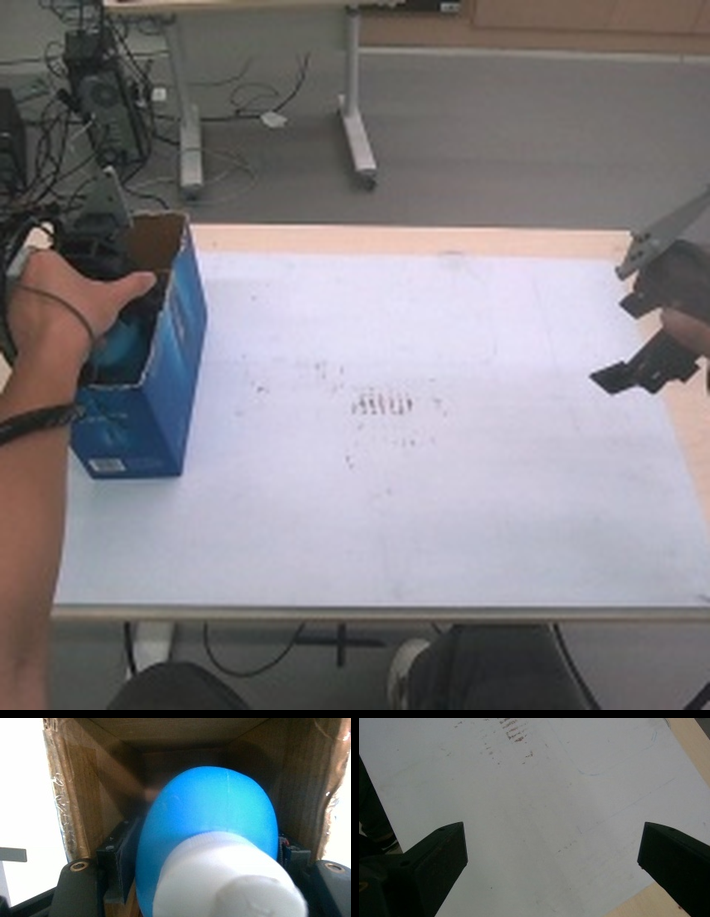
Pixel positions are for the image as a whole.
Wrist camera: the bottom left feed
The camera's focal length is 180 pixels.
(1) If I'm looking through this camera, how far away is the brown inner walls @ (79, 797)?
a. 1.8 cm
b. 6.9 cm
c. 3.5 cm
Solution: b. 6.9 cm
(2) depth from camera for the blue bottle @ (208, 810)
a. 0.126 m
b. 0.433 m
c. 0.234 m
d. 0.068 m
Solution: d. 0.068 m
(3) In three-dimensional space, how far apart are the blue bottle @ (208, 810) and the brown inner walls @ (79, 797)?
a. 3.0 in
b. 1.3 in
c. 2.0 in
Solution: c. 2.0 in
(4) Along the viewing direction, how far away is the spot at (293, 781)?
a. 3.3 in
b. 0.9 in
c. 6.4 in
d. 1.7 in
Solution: a. 3.3 in
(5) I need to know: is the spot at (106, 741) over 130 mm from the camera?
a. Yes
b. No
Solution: b. No
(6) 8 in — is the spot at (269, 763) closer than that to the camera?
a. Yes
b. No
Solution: a. Yes
